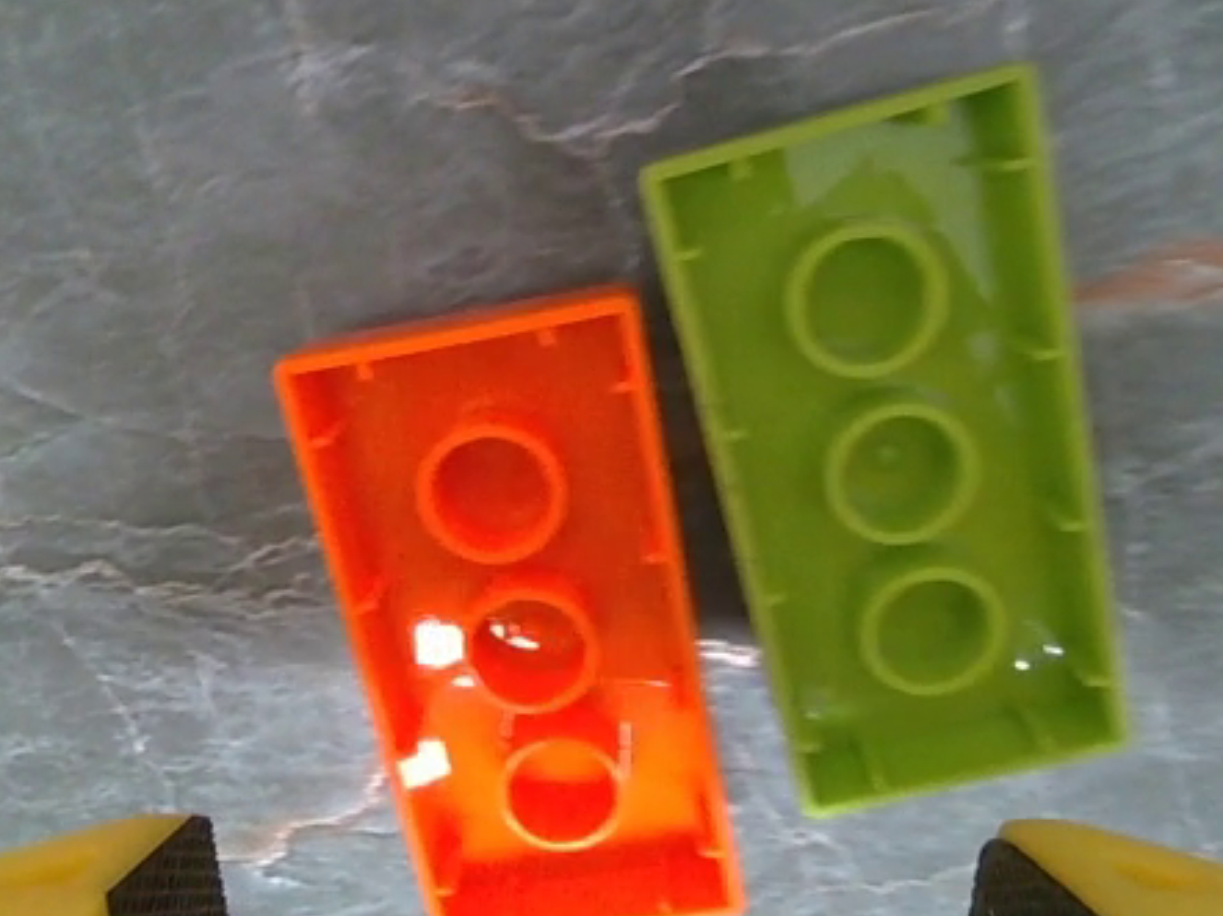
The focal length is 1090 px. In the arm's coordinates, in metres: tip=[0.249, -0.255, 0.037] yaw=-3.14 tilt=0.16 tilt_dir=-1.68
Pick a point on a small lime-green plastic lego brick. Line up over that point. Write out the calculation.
Small lime-green plastic lego brick: at (861, 258)
Going straight down, the gripper lands at: (593, 779)
Gap right in the picture ≈ 0.024 m
Gap up in the picture ≈ 0.050 m
Picture right, in the arm's axes = (cos(yaw), sin(yaw)) = (cos(-3.14), sin(-3.14)) = (-1.000, -0.002)
Picture up, in the arm's axes = (-sin(yaw), cos(yaw)) = (0.002, -1.000)
Move = gap right × picture right + gap up × picture up = 0.024 × (-1.000, -0.002) + 0.050 × (0.002, -1.000) = (-0.024, -0.050) m
Target = tip + move = (0.249, -0.255) + (-0.024, -0.050) = (0.225, -0.305) m
Length of the move = √((-0.024)² + (-0.050)²) = 0.055 m
Lined up before moving (within 0.02 m)? 0.055 ≥ 0.02, so no
